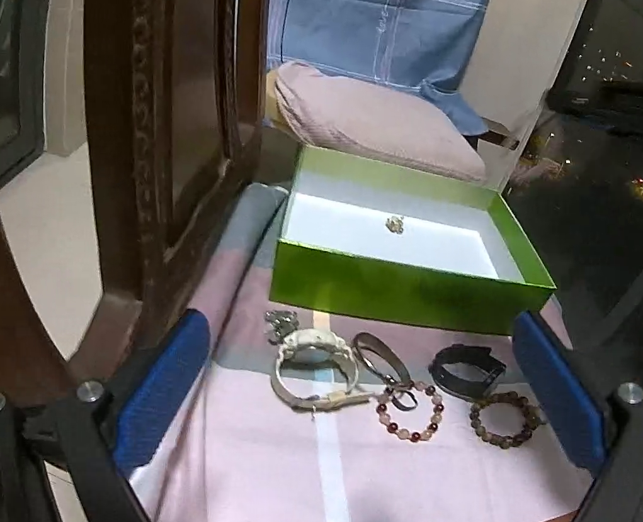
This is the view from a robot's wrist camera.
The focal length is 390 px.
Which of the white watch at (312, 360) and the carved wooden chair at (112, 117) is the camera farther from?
the white watch
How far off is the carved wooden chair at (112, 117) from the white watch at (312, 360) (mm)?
About 226 mm.
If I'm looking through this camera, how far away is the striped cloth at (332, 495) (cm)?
The camera is 22.8 cm from the striped cloth at (332, 495).
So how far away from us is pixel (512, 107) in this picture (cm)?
Roughly 115.1 cm.
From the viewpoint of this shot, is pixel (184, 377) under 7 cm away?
No
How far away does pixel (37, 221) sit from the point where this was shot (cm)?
87.6 cm or so.
